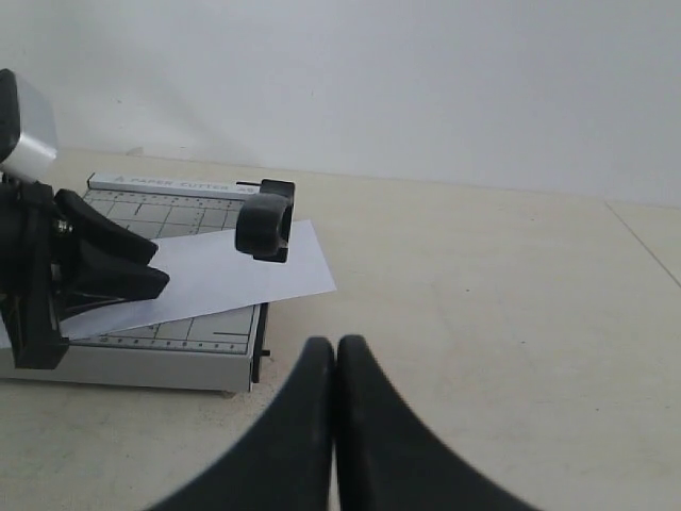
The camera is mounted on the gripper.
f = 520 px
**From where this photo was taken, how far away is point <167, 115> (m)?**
0.610

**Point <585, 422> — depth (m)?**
0.362

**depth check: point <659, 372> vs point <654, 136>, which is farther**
point <654, 136>

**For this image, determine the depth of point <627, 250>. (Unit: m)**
0.565

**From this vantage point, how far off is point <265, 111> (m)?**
0.604

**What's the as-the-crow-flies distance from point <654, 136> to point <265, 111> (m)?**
0.452

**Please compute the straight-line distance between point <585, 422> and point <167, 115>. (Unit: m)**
0.516

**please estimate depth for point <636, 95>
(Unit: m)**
0.587

